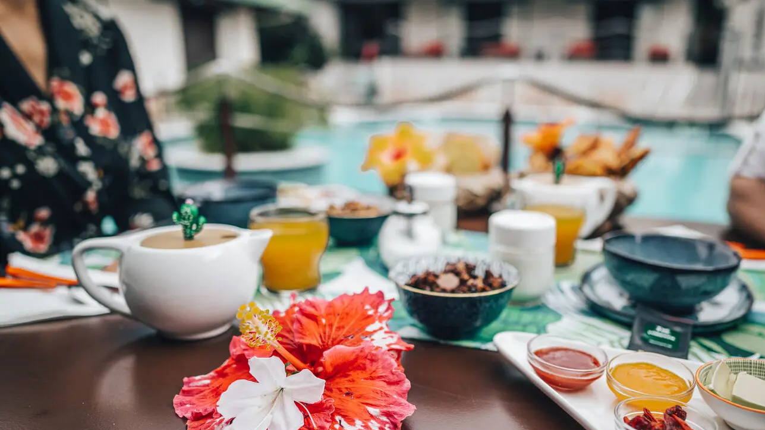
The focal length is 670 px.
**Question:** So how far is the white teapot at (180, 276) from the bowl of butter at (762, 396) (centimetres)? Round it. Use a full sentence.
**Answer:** Measured in 3D, the distance from the white teapot at (180, 276) to the bowl of butter at (762, 396) is 54 centimetres.

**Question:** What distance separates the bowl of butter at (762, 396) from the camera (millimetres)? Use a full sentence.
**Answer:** The bowl of butter at (762, 396) sits 541 millimetres from the camera.

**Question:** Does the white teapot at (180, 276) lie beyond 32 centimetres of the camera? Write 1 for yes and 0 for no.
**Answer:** 1

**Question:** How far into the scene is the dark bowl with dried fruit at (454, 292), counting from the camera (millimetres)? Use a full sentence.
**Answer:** Seen from the camera, the dark bowl with dried fruit at (454, 292) lies at a depth of 699 millimetres.

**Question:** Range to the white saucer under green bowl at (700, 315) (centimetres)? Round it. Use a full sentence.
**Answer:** Measured from the camera, the white saucer under green bowl at (700, 315) is 77 centimetres away.

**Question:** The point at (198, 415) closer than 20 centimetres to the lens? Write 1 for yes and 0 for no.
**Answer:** 0

